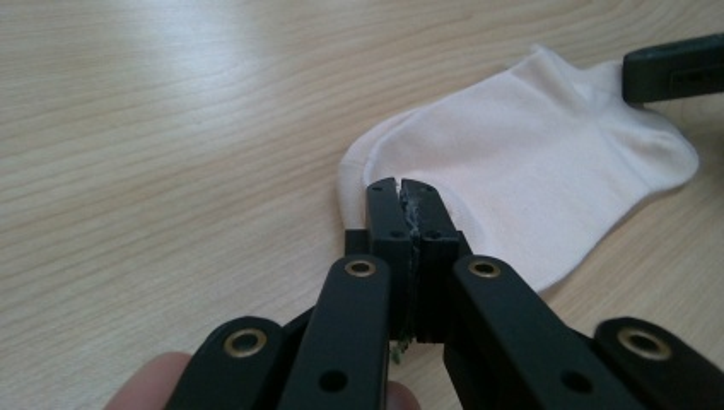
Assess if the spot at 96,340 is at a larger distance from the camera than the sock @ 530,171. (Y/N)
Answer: N
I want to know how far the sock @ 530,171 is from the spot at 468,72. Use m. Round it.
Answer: 0.07
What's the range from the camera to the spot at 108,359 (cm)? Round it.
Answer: 10
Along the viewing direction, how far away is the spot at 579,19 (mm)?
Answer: 267
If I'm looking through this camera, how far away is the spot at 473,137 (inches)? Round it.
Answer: 6
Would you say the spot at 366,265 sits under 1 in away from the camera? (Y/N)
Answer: N
